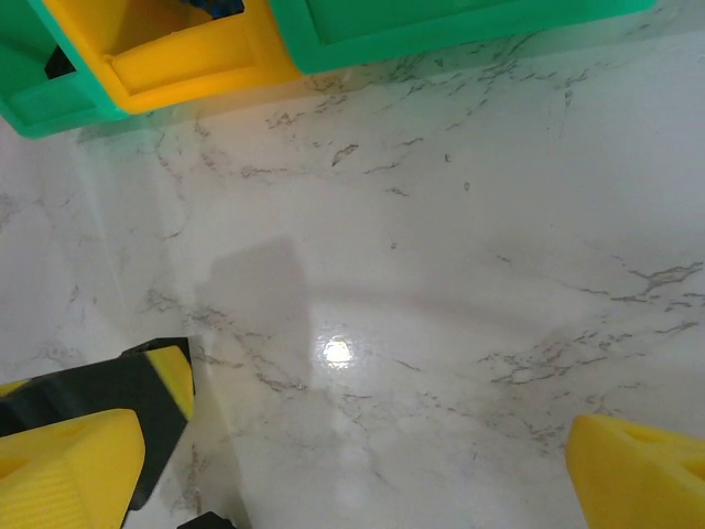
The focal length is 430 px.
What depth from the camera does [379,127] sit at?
7.36 inches

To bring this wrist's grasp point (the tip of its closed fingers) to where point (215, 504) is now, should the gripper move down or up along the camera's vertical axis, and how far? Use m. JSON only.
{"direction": "down", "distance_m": 0.080}

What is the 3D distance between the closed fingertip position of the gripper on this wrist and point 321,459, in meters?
0.103

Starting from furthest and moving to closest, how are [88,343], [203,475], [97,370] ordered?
[88,343], [203,475], [97,370]

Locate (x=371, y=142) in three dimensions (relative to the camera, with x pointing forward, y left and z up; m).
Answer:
(0.188, -0.008, 0.054)

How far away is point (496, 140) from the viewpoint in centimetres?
16.1

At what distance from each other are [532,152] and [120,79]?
0.200 metres

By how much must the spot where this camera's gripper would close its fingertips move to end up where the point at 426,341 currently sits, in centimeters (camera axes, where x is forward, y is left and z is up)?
(7.3, -2.8, 0.8)

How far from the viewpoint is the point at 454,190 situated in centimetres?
16.7

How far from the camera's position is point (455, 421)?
0.517 ft

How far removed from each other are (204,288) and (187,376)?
0.166 ft

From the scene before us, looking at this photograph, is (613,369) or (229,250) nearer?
(613,369)

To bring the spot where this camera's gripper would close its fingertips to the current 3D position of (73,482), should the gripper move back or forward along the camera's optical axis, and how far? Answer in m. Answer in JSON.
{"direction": "back", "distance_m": 0.020}

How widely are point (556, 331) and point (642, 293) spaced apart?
2.8 centimetres

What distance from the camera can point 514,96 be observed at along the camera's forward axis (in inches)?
6.26

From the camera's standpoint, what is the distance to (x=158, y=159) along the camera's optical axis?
26.5 centimetres

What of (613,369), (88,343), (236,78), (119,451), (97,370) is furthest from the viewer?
(88,343)

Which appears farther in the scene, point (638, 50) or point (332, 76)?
point (332, 76)

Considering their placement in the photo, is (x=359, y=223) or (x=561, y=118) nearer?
(x=561, y=118)

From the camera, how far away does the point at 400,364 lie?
0.171 m

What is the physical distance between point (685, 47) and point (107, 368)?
22.6 cm

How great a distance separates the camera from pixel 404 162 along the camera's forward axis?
7.05 inches

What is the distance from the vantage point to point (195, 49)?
188 millimetres

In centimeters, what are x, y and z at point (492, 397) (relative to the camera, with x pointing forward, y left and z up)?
(15.2, -4.9, -4.5)

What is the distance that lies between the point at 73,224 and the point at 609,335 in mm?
334

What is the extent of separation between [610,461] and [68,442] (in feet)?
0.318

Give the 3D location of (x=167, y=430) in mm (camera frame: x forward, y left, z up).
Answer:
(177, 76, -67)
